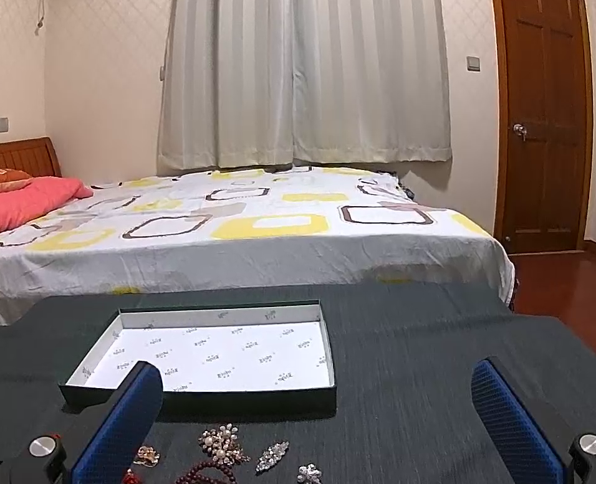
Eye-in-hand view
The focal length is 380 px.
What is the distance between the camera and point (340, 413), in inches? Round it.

That's 15 inches.

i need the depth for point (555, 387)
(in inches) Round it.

Approximately 14 inches.

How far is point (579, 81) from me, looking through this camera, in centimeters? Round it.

Maybe 193 centimeters.

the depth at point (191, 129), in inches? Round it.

Close to 81 inches.

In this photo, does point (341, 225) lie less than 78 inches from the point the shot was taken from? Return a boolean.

True

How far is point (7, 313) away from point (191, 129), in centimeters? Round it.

Estimated: 151 centimeters.

